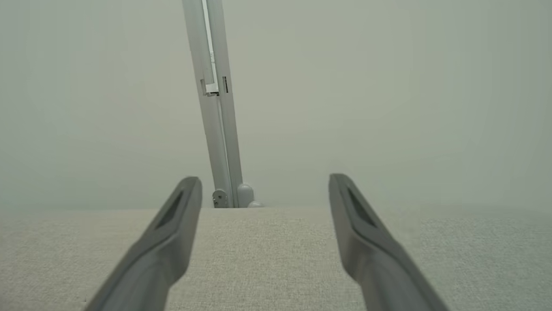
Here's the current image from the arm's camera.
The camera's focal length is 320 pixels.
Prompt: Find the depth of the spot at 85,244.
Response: 0.382 meters, roughly.

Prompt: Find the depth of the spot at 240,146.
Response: 0.740 meters, roughly.

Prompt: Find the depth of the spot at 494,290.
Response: 0.293 meters, roughly.

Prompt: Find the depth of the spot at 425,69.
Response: 0.652 meters, roughly.

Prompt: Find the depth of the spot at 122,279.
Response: 0.068 meters, roughly.

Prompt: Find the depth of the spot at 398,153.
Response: 0.721 meters, roughly.

